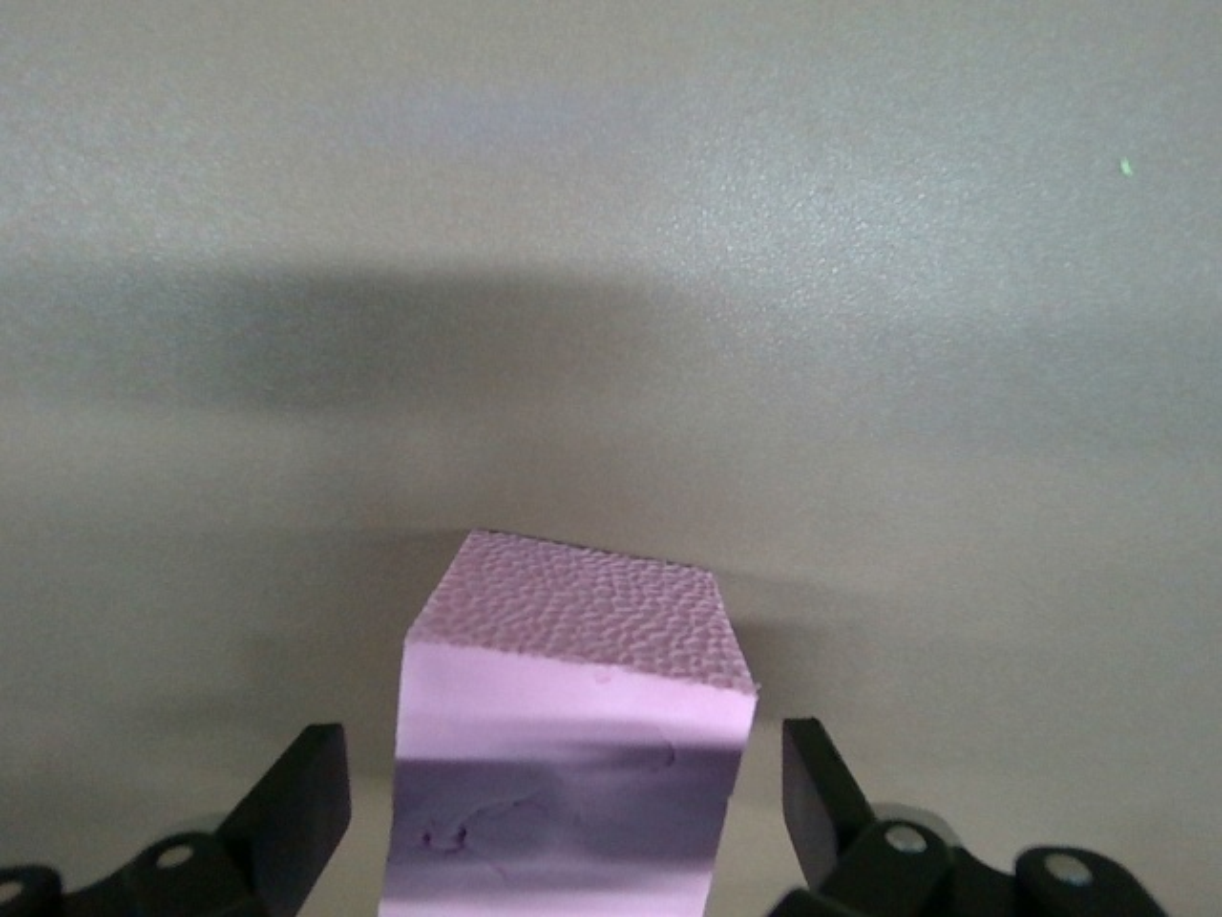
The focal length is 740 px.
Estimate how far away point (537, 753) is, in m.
0.125
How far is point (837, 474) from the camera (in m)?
0.174
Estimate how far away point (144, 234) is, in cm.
16.3
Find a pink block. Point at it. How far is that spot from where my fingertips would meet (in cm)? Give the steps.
Where the fingertips would meet: pixel (566, 730), depth ≈ 16.4 cm
Pink block: pixel (579, 688), depth ≈ 12.3 cm
Ahead = object depth - fingertip depth = 12.3 - 16.4 = -4.1 cm
Right of the fingertips ≈ 0.5 cm
Down from the fingertips ≈ -2.2 cm
Straight-line distance = sqrt(ahead^2 + right^2 + down^2) = sqrt((-4.1)^2 + 0.5^2 + (-2.2)^2) = 4.7 cm
